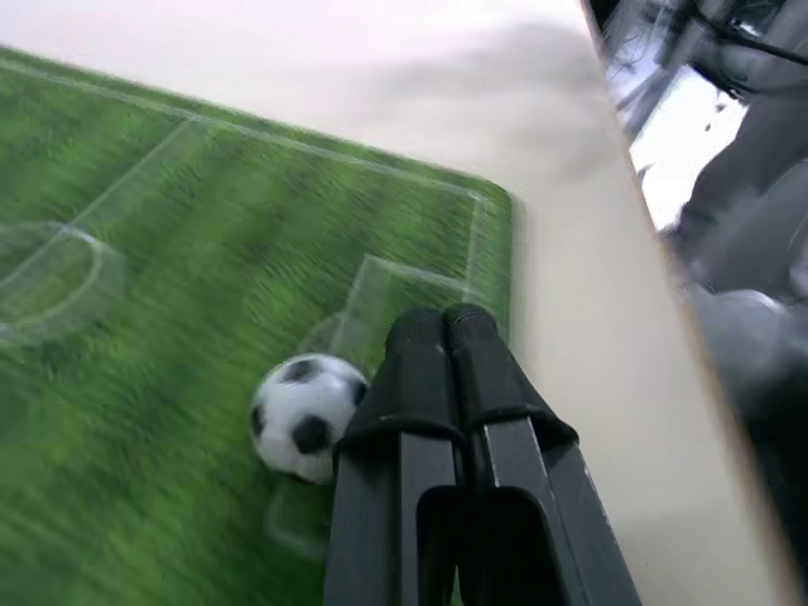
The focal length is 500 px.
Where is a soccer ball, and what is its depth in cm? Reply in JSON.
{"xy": [307, 398], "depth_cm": 9.3}
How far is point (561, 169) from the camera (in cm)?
19.7
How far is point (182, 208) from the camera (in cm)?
14.5
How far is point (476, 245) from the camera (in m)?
0.154
